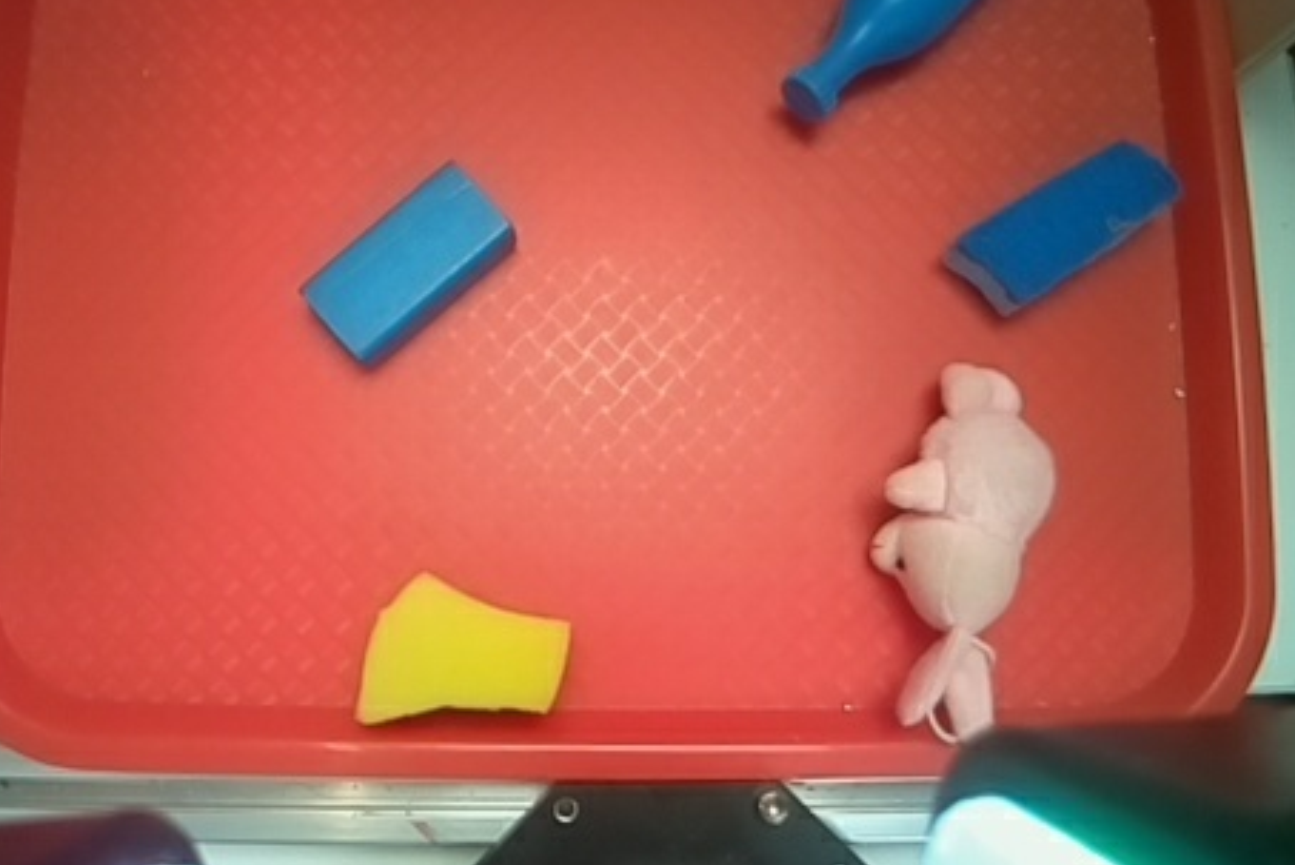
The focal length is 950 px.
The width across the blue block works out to 3 cm.
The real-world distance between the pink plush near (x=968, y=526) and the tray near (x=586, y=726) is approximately 12 cm.
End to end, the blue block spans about 6 cm.
